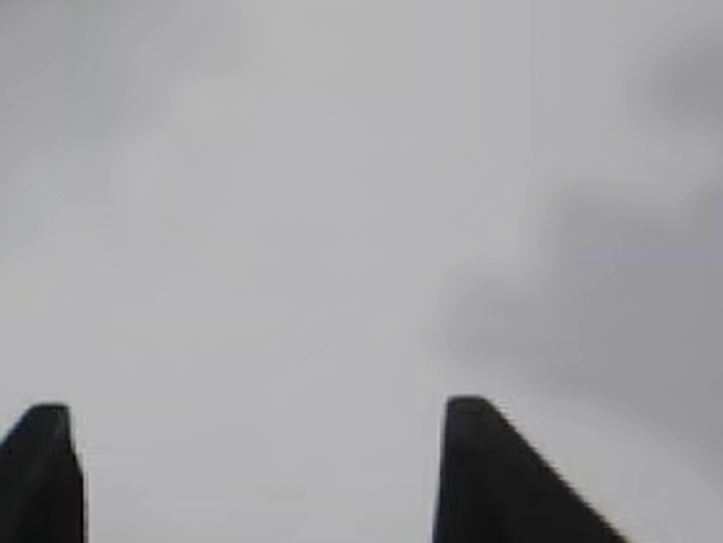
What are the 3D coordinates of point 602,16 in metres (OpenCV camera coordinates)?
(0.090, -0.096, 0.472)

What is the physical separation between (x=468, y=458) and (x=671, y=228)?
0.346 m

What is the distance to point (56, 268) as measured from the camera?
16.46 inches

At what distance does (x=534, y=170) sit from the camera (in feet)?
1.453

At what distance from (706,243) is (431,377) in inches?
4.23

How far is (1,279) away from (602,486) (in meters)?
0.208

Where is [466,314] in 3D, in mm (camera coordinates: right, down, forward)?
(35, 14, 419)

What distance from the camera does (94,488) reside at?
387 millimetres

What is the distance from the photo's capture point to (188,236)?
42.6 centimetres

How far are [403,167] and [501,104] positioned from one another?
0.045m

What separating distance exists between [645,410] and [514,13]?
15.8cm

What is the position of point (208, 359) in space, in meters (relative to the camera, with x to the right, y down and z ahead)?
(-0.050, 0.029, 0.407)

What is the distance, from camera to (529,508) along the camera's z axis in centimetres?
9.8

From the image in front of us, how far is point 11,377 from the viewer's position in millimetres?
401

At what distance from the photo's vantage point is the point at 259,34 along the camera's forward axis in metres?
0.462

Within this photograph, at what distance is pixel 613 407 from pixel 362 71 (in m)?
0.150

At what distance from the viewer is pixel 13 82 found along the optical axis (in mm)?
448

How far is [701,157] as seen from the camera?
448 mm
